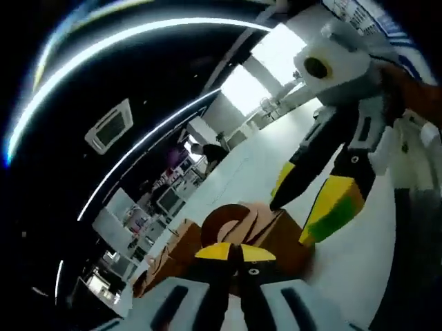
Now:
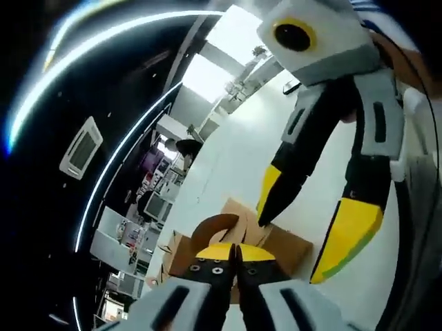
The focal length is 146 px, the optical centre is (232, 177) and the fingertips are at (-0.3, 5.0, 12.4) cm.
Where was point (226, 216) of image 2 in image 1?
[238, 207]
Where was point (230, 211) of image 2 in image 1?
[243, 204]
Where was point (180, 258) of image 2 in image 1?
[185, 246]
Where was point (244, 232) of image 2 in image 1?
[252, 223]
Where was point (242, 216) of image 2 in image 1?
[253, 210]
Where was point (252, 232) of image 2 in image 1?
[261, 221]
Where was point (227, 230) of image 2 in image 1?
[237, 222]
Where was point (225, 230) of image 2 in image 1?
[235, 221]
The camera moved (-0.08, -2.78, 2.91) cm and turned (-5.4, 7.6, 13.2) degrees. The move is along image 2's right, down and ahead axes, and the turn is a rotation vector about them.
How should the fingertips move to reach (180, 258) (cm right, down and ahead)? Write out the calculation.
Match in image 1: (185, 246)
Lens distortion: too large to triangulate
Depth by eye ≈ 25.7 cm
Right of the camera ≈ -10.8 cm
Down from the camera ≈ 17.1 cm
Offset = (right, down, depth) - fingertips = (-10.8, 17.1, 25.7) - (-0.3, 5.0, 12.4) = (-10.5, 12.1, 13.3) cm
Would the fingertips close on that exact spot? no
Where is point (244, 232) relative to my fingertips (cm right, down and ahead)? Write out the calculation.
Match in image 1: (252, 223)
Lens distortion: too large to triangulate
Depth by eye ≈ 13.6 cm
Right of the camera ≈ 1.3 cm
Down from the camera ≈ 5.5 cm
Offset = (right, down, depth) - fingertips = (1.3, 5.5, 13.6) - (-0.3, 5.0, 12.4) = (1.6, 0.5, 1.2) cm
Would the fingertips close on that exact spot? maybe
